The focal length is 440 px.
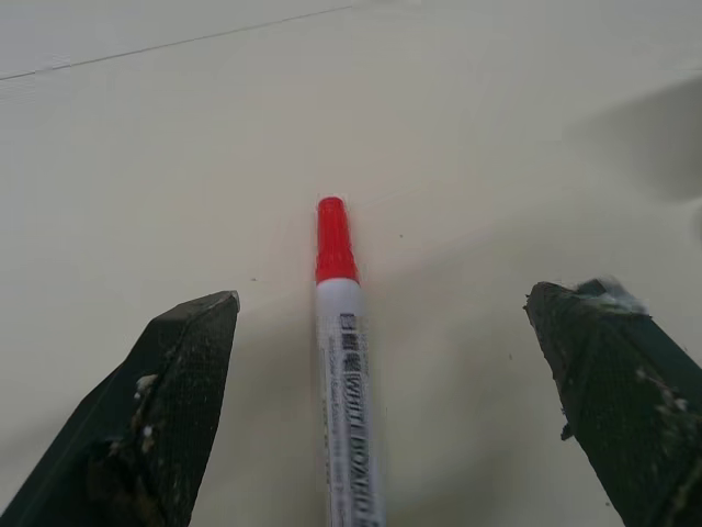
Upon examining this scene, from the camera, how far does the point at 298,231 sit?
0.166m

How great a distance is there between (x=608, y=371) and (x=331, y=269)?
0.274 ft

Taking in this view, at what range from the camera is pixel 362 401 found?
0.115 meters

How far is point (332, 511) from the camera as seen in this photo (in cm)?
10.3

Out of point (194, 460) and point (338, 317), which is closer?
point (194, 460)

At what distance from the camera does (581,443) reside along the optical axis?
8.0 centimetres

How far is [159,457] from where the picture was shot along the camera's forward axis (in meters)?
0.061

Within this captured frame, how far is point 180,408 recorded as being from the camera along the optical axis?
68 mm

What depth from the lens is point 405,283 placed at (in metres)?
0.154

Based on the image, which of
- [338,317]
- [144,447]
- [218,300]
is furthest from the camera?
[338,317]

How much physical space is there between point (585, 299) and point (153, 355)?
0.255 ft

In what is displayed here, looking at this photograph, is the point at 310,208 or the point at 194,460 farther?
the point at 310,208

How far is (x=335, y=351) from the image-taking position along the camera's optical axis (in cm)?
12.2

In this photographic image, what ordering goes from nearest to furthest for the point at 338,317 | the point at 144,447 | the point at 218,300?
1. the point at 144,447
2. the point at 218,300
3. the point at 338,317

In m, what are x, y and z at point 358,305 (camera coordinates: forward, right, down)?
(0.133, 0.002, 0.013)

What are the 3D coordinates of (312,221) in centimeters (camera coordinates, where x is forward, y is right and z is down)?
(16.9, -1.5, -1.7)

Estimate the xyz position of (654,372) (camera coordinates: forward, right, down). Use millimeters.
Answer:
(63, 45, 16)

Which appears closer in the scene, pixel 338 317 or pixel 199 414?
pixel 199 414

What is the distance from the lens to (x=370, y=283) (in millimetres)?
155

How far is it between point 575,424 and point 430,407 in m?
0.051

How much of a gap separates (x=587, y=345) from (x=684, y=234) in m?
0.123

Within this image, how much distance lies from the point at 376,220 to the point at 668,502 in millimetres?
125

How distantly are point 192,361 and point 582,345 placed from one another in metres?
0.070
